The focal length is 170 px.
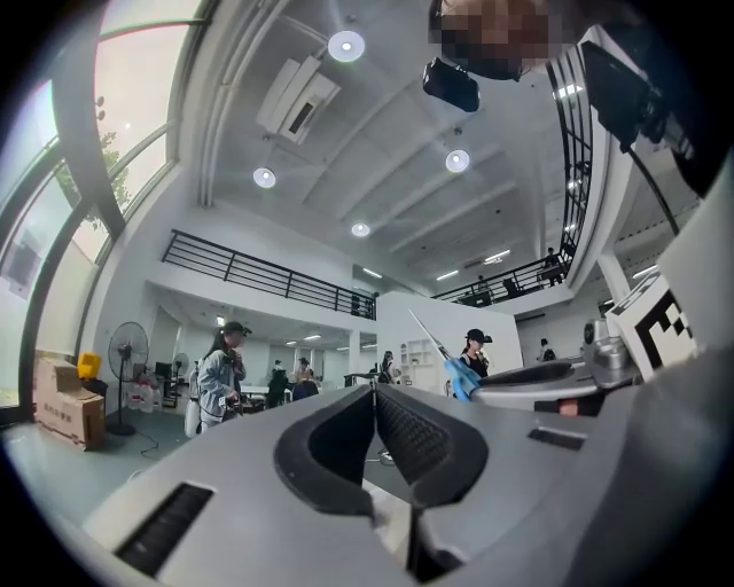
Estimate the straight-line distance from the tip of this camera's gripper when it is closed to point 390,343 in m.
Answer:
4.893

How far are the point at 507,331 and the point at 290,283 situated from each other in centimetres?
513.4

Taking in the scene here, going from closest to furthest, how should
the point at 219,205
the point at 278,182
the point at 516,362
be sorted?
the point at 516,362 < the point at 219,205 < the point at 278,182

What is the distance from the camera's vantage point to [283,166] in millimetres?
3742

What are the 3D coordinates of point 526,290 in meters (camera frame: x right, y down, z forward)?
(4.894, -0.165, 4.304)

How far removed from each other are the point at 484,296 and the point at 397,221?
3767 mm

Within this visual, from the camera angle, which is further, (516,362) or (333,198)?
(333,198)

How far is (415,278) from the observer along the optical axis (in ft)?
26.302

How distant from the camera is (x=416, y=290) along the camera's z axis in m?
7.953

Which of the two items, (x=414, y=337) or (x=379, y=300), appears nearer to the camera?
(x=414, y=337)

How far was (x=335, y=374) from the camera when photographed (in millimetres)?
7576

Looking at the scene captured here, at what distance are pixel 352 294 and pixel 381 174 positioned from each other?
363.3 centimetres

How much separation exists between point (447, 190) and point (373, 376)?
5562 millimetres

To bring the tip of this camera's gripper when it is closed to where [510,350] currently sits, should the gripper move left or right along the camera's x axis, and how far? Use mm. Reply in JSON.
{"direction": "right", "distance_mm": 2818}

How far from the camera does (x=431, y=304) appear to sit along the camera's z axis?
427.2cm

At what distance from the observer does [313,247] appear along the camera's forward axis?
5025 mm

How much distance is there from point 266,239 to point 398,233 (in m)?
4.381

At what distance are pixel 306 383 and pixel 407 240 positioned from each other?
5.734 meters

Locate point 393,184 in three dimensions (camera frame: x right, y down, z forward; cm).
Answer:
(69.0, -322.1, 443.8)

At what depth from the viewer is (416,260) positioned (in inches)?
290.74

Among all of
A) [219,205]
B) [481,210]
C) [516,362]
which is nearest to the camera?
[516,362]

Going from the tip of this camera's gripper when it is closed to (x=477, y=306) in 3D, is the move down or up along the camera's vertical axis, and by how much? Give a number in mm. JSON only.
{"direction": "down", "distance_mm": 289}

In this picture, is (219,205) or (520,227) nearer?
(219,205)

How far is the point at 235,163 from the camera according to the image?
3.236 m

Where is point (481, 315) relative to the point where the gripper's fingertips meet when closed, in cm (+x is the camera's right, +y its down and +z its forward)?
(243.3, 38.6, 330.1)

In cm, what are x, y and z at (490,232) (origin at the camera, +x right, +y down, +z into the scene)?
(457.7, -243.2, 559.4)

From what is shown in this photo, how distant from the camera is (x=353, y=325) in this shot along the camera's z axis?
4988mm
